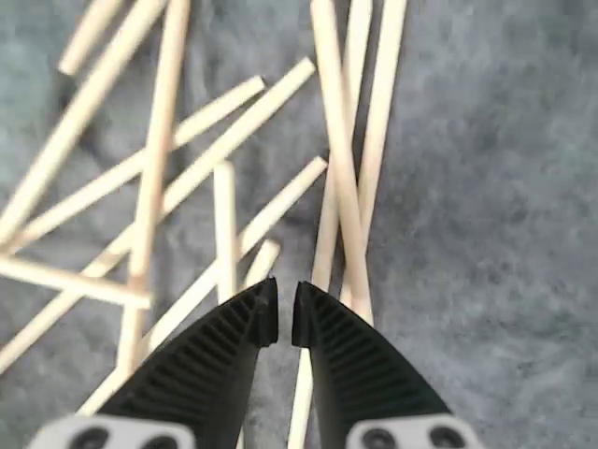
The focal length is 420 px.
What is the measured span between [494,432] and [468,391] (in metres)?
0.021

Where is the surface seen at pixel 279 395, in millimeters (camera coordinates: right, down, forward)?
(-5, 63, 154)

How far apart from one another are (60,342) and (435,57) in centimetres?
15.6

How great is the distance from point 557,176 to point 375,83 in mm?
62

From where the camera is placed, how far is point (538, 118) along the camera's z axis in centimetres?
12.3

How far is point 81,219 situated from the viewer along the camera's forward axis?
0.138 m

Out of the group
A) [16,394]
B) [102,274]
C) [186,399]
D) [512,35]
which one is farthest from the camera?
[16,394]

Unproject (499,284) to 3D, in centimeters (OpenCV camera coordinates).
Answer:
(6.6, 2.1, 13.8)

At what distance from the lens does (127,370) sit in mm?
140

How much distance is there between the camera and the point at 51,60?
12.5 centimetres

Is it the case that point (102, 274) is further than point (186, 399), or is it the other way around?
point (102, 274)

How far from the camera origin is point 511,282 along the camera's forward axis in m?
0.138

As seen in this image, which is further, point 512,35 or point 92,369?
point 92,369

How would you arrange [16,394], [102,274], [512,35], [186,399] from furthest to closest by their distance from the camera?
[16,394] > [102,274] > [512,35] > [186,399]

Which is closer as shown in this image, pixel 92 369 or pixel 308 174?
pixel 308 174

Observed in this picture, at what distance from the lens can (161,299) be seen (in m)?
0.145

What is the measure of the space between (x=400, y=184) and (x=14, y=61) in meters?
0.121

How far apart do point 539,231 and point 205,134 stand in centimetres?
10.7

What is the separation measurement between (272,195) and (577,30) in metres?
0.096

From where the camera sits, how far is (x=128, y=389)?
84mm

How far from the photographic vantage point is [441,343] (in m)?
0.145

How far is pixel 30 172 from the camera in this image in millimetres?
133

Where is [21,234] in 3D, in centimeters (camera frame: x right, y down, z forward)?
(-8.9, 0.5, 13.9)
